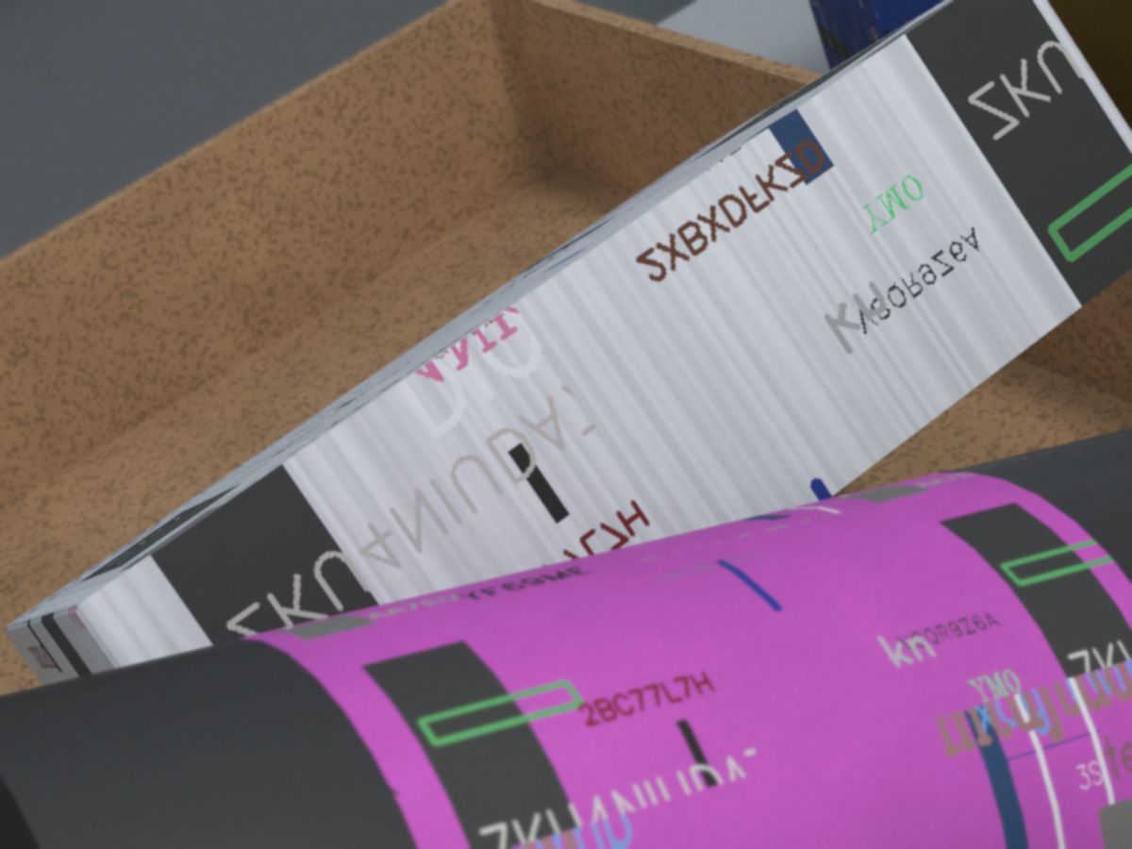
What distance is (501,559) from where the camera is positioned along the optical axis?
0.405m

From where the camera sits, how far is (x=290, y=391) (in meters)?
0.771

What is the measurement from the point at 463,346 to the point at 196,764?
150mm

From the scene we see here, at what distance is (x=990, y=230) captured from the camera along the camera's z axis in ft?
1.438

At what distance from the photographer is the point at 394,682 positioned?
284 millimetres

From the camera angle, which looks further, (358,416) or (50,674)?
(50,674)

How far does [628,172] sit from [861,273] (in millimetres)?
368

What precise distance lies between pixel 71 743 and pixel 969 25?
0.243 metres

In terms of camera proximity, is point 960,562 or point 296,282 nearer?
point 960,562

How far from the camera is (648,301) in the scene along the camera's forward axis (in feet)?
1.369

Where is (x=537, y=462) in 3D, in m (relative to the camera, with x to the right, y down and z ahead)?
(-0.005, 0.007, 0.408)

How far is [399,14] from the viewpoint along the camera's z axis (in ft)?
11.063

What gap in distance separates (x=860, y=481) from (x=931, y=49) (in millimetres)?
203

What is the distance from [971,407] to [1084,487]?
0.291 metres

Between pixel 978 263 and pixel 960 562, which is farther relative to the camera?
pixel 978 263

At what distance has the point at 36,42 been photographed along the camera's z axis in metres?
3.816

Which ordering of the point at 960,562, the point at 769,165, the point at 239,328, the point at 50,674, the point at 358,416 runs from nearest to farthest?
the point at 960,562
the point at 358,416
the point at 769,165
the point at 50,674
the point at 239,328

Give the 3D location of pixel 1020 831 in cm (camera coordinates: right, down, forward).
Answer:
(5.8, 5.2, 30.4)

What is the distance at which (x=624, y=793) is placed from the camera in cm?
28.1

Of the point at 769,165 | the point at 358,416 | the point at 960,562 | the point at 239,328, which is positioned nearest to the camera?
the point at 960,562

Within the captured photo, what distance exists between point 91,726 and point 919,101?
0.224 metres

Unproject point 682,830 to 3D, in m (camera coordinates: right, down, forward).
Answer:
(0.014, 0.048, 0.282)

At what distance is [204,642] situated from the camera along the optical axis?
38.8 cm
